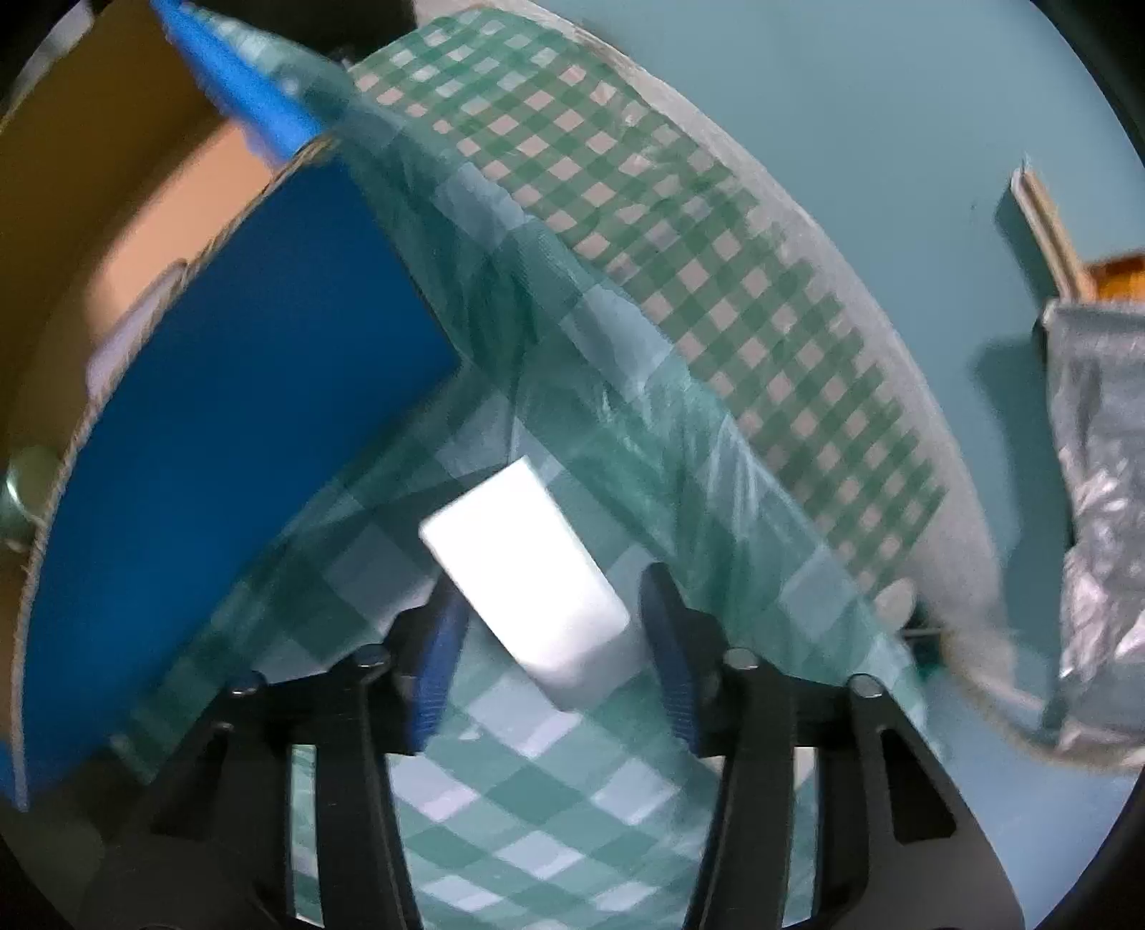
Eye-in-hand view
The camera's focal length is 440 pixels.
Prompt: Is the white rectangular block located at 527,581 wider than 0.01 meters in width?
Response: yes

Prompt: Is the green checked cloth located at 645,237 down or up from the white rectangular block located at 527,581 as it appears in the image?
Response: up

Prompt: The green checked cloth located at 645,237 stays put while the white rectangular block located at 527,581 is moved to it. Is that move closer to the camera or farther from the camera?
Response: farther

